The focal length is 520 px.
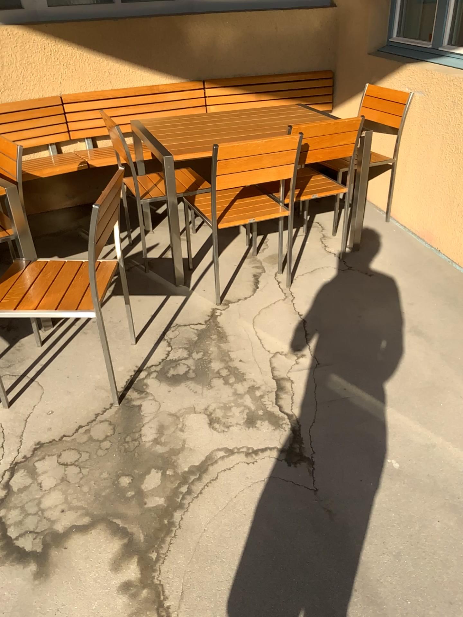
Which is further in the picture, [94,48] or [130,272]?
[94,48]

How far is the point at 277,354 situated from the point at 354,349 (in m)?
0.36

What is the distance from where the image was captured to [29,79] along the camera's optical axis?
11.6ft

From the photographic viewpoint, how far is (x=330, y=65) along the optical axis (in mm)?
4211

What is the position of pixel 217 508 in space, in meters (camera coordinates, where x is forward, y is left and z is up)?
(1.68, 0.05, -0.66)

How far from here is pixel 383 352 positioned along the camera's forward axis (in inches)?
93.3

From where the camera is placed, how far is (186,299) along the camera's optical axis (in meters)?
2.82

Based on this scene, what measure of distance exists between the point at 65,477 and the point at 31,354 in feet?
2.62

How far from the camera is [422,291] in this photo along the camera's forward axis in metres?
2.83

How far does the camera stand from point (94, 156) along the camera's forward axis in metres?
3.63

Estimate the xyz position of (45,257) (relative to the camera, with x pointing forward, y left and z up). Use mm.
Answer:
(3219, 1163, 305)

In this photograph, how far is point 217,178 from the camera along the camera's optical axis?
2.38 m

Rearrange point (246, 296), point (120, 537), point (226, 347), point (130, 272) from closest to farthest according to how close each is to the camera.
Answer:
point (120, 537)
point (226, 347)
point (246, 296)
point (130, 272)

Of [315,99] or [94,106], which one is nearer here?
[94,106]

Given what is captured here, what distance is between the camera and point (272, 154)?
2.46 m

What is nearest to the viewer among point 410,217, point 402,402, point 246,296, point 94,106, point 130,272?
point 402,402

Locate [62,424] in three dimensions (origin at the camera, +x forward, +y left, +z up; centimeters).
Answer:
(203, 67, -46)

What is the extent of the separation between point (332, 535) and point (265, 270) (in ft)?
5.83

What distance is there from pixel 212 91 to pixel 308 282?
6.52 feet

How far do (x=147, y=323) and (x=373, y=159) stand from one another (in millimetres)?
2147

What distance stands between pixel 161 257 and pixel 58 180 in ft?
4.01

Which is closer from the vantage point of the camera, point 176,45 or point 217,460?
point 217,460

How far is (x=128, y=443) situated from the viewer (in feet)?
6.35
